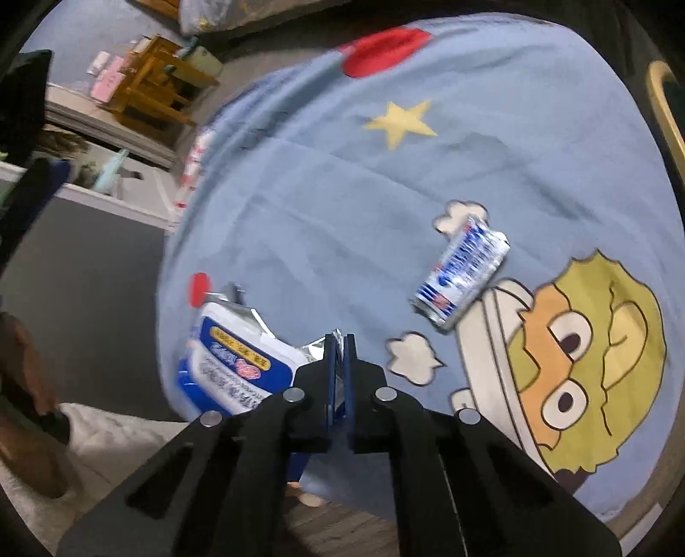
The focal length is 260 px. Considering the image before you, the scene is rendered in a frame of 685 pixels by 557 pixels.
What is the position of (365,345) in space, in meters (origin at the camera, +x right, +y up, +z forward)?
(0.016, -0.038, 0.151)

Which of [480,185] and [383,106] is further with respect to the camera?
[383,106]

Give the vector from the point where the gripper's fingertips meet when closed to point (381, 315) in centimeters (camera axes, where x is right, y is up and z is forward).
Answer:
(2.3, 1.7, 1.9)

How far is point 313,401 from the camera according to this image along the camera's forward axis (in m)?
0.080

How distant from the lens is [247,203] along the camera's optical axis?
22.4 centimetres

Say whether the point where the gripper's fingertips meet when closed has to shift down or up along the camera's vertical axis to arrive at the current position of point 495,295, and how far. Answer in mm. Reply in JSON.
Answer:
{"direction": "up", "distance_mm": 29}

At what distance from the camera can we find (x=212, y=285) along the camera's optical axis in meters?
0.227

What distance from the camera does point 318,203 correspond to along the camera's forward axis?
0.185 metres

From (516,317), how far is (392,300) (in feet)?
0.230

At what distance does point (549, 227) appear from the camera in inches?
4.17

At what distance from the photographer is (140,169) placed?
2.471 feet

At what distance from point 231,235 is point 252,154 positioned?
87 mm

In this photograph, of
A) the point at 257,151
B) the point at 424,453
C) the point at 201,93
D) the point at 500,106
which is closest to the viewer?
the point at 424,453

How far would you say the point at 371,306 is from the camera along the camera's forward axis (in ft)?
0.501

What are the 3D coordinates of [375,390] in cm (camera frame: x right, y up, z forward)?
(1.2, -3.7, 8.3)

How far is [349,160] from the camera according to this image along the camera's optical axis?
0.583 ft

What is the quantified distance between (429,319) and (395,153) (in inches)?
4.33

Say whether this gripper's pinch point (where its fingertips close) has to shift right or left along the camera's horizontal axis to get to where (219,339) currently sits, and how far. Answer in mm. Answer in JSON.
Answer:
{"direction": "left", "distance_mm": 74}

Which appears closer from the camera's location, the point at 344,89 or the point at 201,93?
the point at 344,89

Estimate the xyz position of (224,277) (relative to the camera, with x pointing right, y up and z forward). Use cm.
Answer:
(-10.3, 0.3, 22.1)

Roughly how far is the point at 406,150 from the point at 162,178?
1.092 meters

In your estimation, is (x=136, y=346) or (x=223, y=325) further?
(x=136, y=346)

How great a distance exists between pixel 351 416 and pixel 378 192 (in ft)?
0.443

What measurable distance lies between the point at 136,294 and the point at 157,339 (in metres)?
0.069

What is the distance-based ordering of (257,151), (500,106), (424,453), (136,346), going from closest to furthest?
1. (424,453)
2. (500,106)
3. (257,151)
4. (136,346)

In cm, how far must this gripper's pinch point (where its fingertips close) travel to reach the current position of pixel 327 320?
4.0

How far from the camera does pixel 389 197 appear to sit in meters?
0.158
